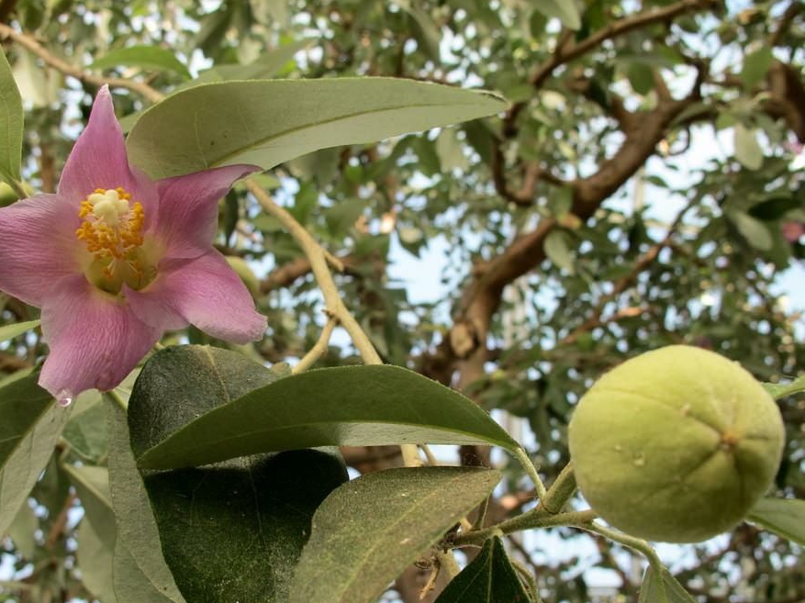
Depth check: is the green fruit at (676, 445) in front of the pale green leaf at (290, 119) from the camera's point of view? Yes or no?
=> yes
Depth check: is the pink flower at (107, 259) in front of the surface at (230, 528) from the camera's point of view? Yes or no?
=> no
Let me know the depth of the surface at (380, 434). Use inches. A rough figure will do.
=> Approximately 8 in.
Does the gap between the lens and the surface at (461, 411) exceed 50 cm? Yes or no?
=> no
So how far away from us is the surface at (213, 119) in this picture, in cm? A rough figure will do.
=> That's 21 cm.
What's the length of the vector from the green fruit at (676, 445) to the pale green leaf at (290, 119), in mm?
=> ~81 mm
